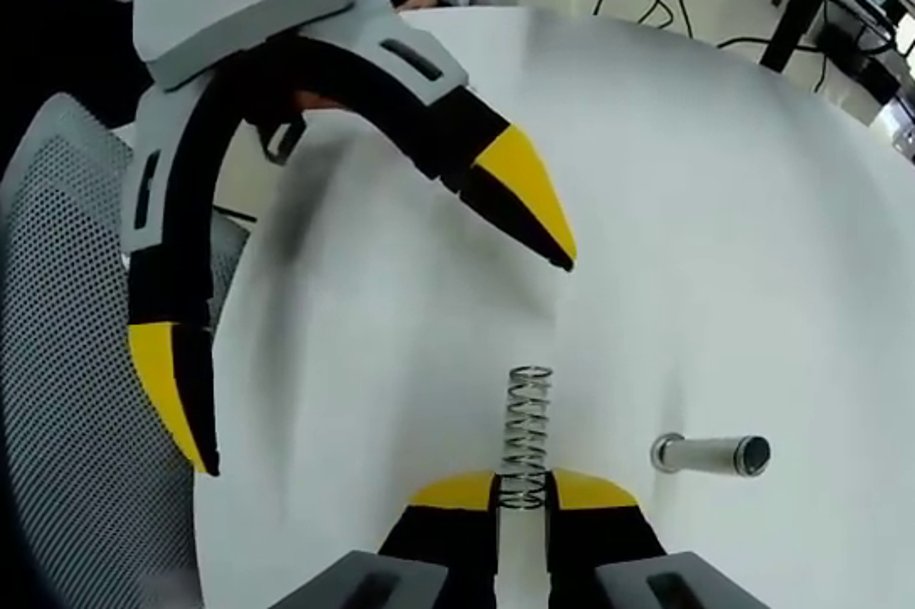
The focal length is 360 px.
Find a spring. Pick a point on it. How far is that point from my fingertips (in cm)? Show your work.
Where the fingertips would meet: at (520, 478), depth ≈ 12.5 cm
Spring: at (528, 416), depth ≈ 12.5 cm
Ahead = object depth − fingertip depth = 12.5 − 12.5 = 0.0 cm
Right of the fingertips ≈ 0.3 cm
Down from the fingertips ≈ -2.5 cm
Distance = √(ahead² + right² + down²) = √(0.0² + 0.3² + (-2.5)²) = 2.5 cm
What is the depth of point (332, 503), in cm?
11.7
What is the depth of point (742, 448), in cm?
7.4
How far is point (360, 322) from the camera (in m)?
0.14
